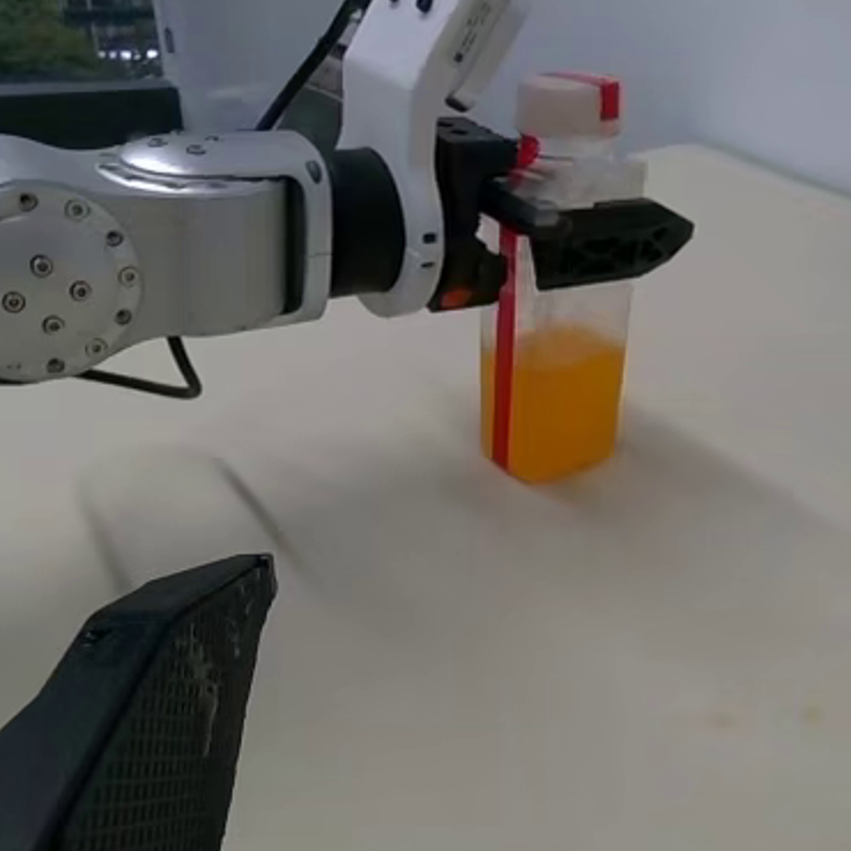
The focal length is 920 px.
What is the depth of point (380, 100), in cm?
30.3
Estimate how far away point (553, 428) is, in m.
0.39
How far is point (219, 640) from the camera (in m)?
0.09
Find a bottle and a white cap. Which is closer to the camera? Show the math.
Bottle: pixel (553, 362), depth ≈ 36.7 cm
White cap: pixel (562, 104), depth ≈ 30.9 cm
Comparison: 30.9 < 36.7
Closer to the camera: white cap
